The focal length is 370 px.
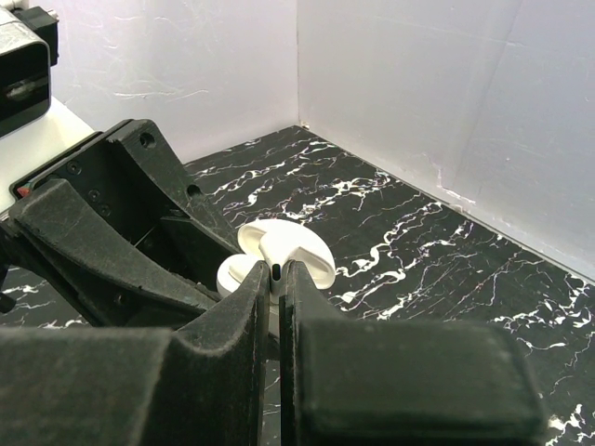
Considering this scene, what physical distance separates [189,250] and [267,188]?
43.8cm

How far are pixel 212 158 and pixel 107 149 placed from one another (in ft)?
1.81

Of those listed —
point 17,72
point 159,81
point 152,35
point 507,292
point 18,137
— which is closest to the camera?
point 17,72

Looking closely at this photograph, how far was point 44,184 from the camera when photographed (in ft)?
0.46

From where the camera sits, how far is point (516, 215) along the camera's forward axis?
0.54 meters

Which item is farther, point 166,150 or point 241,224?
point 241,224

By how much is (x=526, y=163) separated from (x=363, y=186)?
243mm

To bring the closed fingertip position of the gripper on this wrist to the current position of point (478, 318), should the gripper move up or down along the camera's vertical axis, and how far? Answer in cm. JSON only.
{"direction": "down", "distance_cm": 8.9}

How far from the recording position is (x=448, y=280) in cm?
46.3

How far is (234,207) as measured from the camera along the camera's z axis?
0.58 meters

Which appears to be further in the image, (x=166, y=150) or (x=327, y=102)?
(x=327, y=102)

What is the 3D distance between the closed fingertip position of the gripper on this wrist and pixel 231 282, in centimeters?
2.5

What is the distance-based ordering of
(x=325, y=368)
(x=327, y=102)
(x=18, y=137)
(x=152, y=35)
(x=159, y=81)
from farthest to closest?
(x=327, y=102)
(x=159, y=81)
(x=152, y=35)
(x=18, y=137)
(x=325, y=368)

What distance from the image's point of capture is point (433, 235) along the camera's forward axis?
0.53 m

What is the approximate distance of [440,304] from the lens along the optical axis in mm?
434

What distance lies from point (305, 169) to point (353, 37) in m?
0.25

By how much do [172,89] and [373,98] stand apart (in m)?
0.36

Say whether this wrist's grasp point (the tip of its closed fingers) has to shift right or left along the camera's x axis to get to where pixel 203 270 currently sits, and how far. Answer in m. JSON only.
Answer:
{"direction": "left", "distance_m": 0.044}

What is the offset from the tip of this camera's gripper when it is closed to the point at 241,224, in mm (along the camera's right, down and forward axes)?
(-77, -20, 401)

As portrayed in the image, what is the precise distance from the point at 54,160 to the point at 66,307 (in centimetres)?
34.6

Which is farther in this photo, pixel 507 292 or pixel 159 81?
pixel 159 81

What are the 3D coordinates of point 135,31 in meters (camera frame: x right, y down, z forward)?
(-0.252, -0.302, 0.560)

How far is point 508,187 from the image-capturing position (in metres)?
0.53

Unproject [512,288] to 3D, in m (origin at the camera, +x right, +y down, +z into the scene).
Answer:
(0.268, 0.077, 0.452)

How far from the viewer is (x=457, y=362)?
1.25 inches

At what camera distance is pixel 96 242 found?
146 mm

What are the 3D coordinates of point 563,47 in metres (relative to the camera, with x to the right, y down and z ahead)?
(0.308, -0.207, 0.420)
